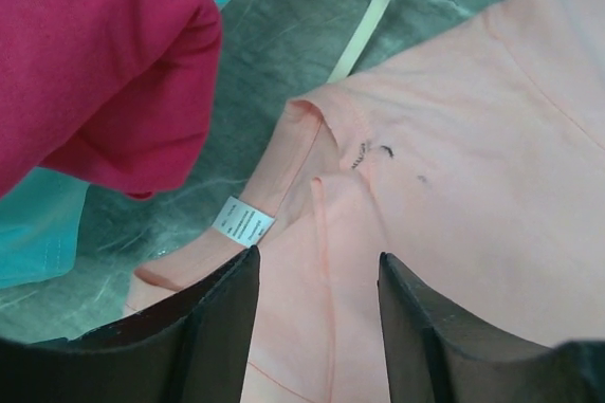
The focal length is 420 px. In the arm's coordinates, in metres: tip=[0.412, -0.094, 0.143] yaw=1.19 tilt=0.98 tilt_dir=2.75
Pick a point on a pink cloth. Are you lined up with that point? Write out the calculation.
Pink cloth: at (109, 39)
Where the gripper would land if lowered straight down: (321, 257)
Offset right in the picture ~ -0.074 m
Offset up in the picture ~ 0.076 m
Picture right, in the arm's axes = (cos(yaw), sin(yaw)) = (cos(1.19), sin(1.19)) = (0.372, 0.928)
Picture up, in the arm's axes = (-sin(yaw), cos(yaw)) = (-0.928, 0.372)
Move = offset right * picture right + offset up * picture up = -0.074 * (0.372, 0.928) + 0.076 * (-0.928, 0.372) = (-0.098, -0.040) m
Goal = tip + move = (0.412, -0.094) + (-0.098, -0.040) = (0.314, -0.134) m
Length of the move = sqrt((-0.098)**2 + (-0.040)**2) = 0.106 m
Lined up (within 0.02 m)? 0.106 >= 0.02, so no
